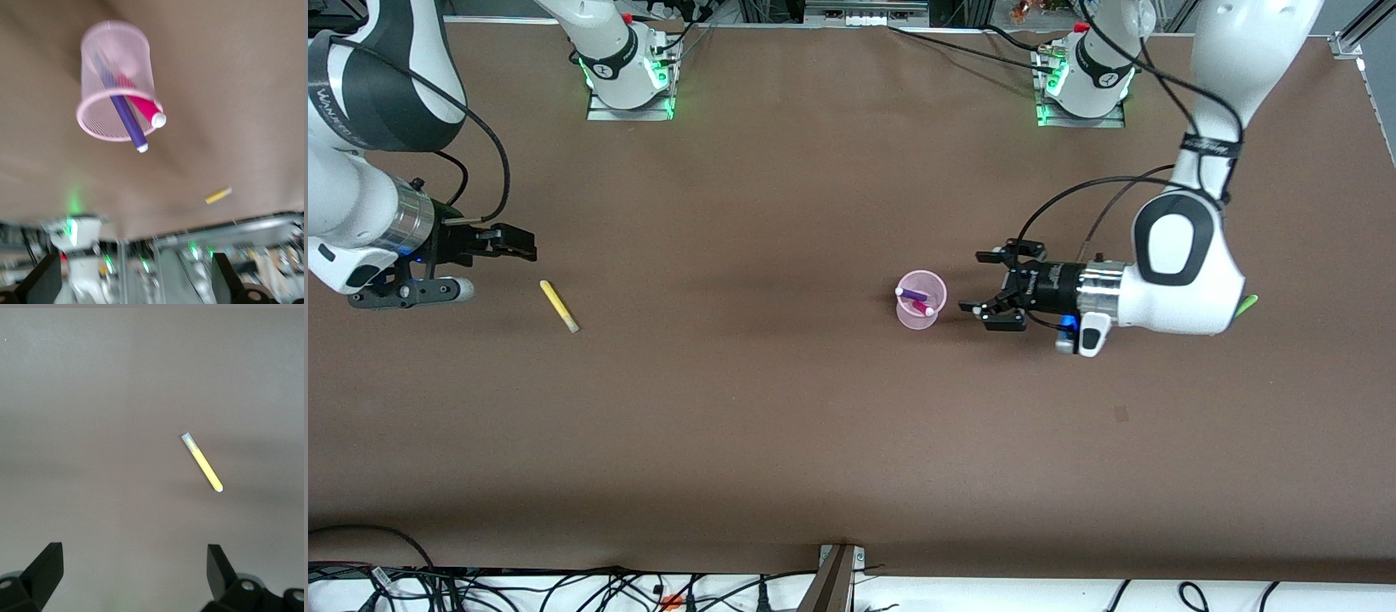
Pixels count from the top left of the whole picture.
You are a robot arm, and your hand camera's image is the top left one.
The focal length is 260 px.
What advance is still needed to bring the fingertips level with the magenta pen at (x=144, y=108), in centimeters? The approach-axis offset between the TCP and the magenta pen at (x=144, y=108) is 9.8 centimeters.
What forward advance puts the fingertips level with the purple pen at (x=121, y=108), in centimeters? The along-axis distance from the fingertips to the purple pen at (x=121, y=108) works out to 10.3 centimeters.
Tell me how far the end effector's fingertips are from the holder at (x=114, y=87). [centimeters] The holder at (x=114, y=87) lies roughly 14.7 centimeters from the fingertips.
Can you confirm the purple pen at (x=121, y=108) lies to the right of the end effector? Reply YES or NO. NO
